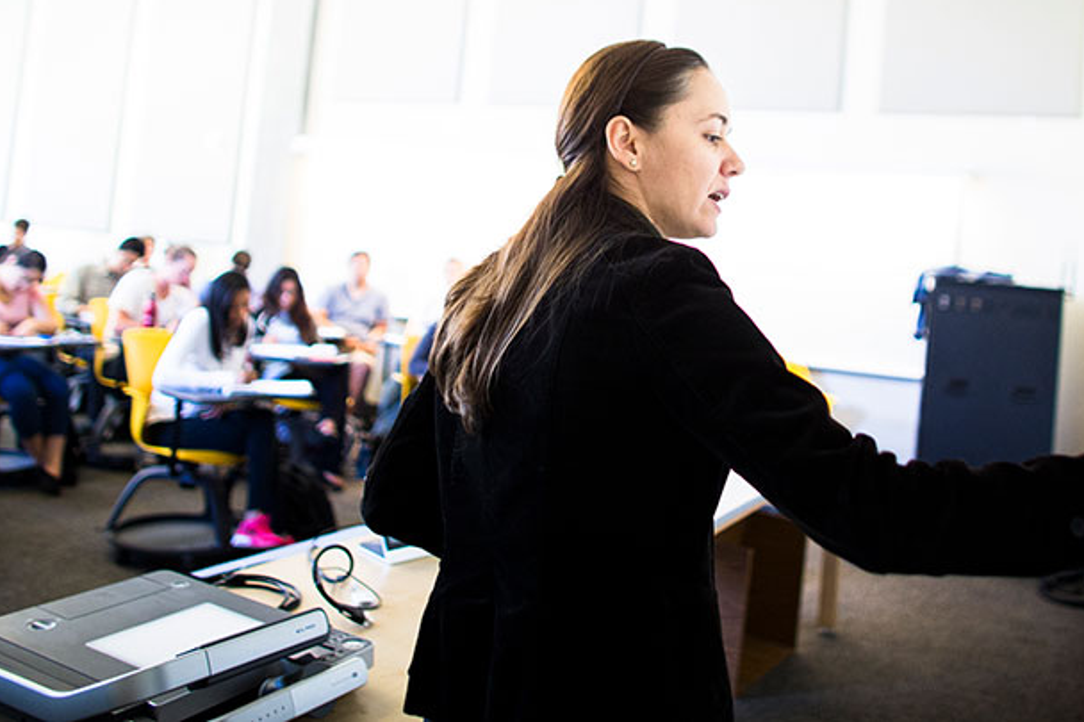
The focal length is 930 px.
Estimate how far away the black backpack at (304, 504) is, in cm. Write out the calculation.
Edge pixels: (295, 461), (295, 541)
Actual size: about 33.0 cm
Size in pixels = 541 - 461 = 80 px
Distance from the camera = focal length * actual size / size in pixels = 930 * 33.0 / 80 = 383.6 cm
